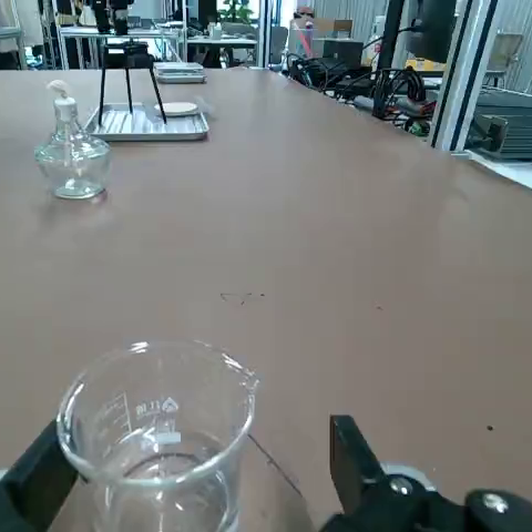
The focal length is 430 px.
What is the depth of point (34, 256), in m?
0.350
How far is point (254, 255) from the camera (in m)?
0.360
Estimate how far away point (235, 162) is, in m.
0.587
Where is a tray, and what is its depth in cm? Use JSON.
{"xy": [142, 126], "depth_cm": 72.8}
